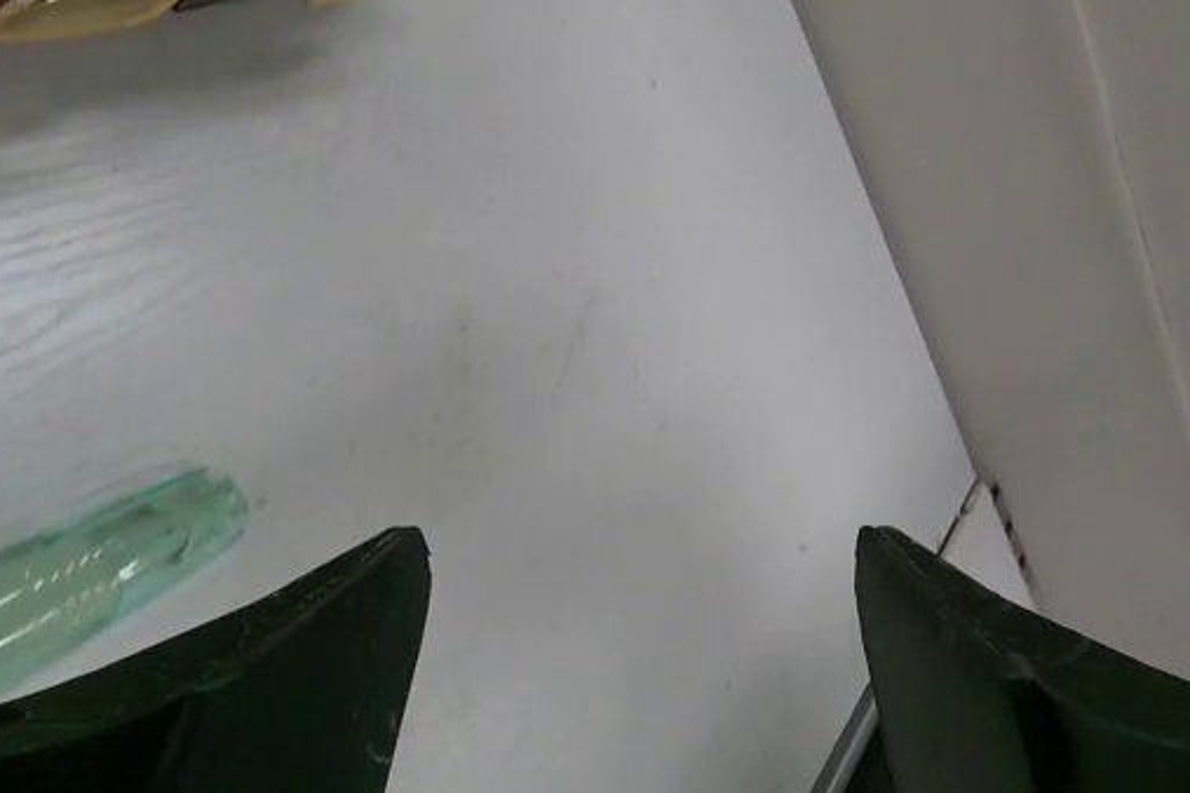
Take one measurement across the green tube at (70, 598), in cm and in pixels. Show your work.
Actual size: about 2.5 cm
Edge pixels: (38, 533), (90, 638)
Size in the image = sqrt((90 - 38)^2 + (638 - 533)^2) = 117 px
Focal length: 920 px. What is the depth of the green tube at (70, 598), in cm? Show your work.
Depth = focal length * actual size / size in the image = 920 * 2.5 / 117 = 19.7 cm
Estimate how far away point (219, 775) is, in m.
0.08
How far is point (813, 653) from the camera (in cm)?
43.6
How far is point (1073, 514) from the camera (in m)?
0.63
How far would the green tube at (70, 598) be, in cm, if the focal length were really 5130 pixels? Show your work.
Depth = focal length * actual size / size in the image = 5130 * 2.5 / 117 = 109.6 cm
